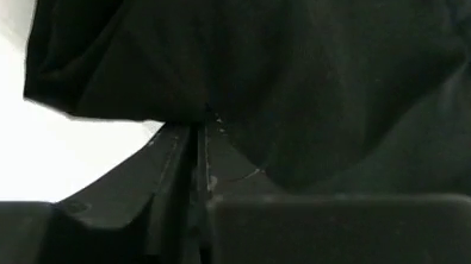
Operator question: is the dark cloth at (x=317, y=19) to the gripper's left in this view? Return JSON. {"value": false}
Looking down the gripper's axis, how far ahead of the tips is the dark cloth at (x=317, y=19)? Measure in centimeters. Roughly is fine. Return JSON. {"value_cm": 4}
